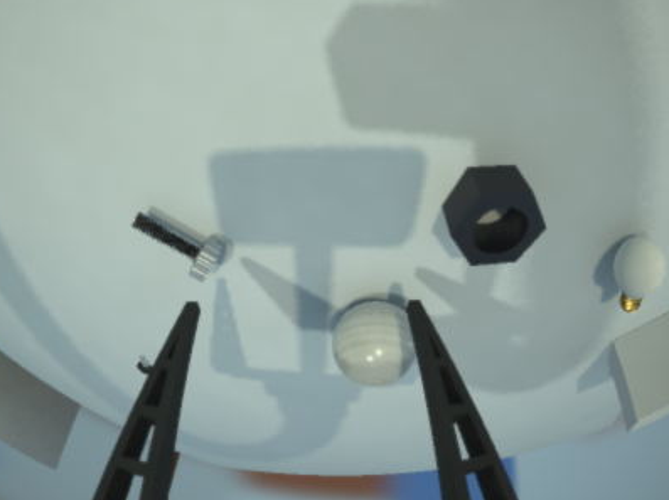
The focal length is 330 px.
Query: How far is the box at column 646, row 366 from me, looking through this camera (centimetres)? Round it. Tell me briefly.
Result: About 15cm.
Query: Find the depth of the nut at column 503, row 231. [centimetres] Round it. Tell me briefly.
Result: Approximately 12cm.
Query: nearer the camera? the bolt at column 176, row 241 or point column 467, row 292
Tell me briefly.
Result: It's the bolt at column 176, row 241.
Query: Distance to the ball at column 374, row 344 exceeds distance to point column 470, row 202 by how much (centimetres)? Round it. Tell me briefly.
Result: It's 3cm deeper.
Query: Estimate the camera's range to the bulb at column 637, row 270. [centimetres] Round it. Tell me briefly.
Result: Looks like 10cm.
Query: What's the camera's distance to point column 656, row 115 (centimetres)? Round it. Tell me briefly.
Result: Roughly 8cm from the viewpoint.
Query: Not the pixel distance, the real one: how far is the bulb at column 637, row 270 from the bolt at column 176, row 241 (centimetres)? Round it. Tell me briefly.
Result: Approximately 20cm.
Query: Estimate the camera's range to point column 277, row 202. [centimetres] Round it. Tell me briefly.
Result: It's 12cm away.
